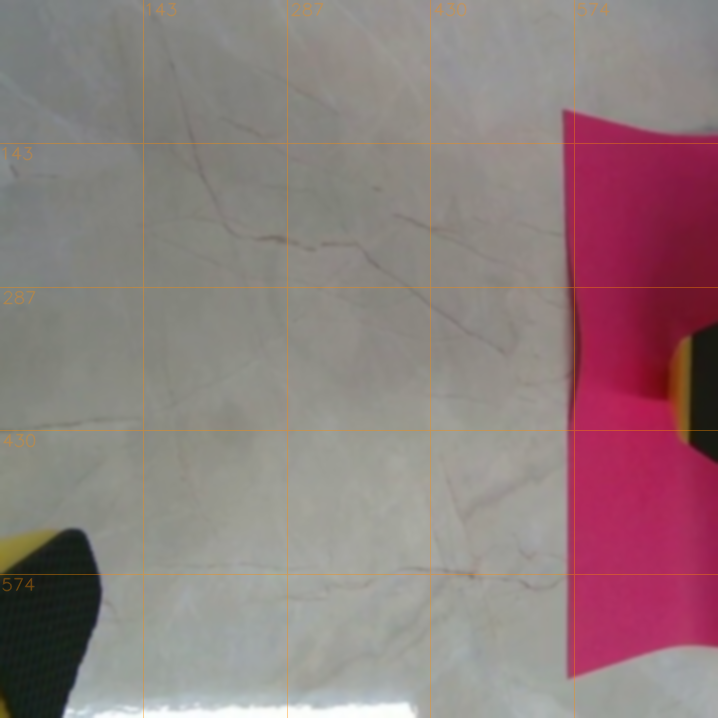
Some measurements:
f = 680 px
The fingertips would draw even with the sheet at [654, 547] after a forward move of 0.11 metres.
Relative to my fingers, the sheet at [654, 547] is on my right.
